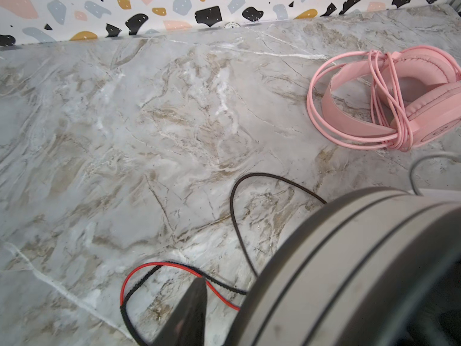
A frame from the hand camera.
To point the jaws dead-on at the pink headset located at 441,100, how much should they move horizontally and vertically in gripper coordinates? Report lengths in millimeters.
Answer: Go 264 mm right and 48 mm up.
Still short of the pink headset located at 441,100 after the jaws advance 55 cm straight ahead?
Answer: nope
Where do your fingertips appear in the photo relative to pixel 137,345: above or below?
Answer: The fingertips appear above pixel 137,345 in the photo.
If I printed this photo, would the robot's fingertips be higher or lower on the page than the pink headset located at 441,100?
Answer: The robot's fingertips are lower in the photo.
